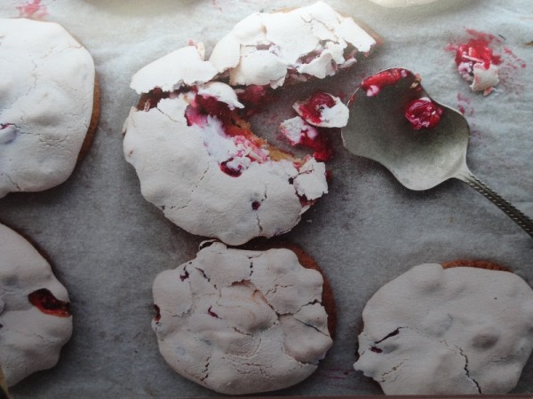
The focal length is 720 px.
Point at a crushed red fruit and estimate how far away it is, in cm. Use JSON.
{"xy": [383, 80], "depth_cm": 34.1}
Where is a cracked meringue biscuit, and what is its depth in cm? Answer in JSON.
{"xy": [244, 319], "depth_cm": 33.6}
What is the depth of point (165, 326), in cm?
34.3
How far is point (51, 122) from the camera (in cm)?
33.9
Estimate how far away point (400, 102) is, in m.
0.341
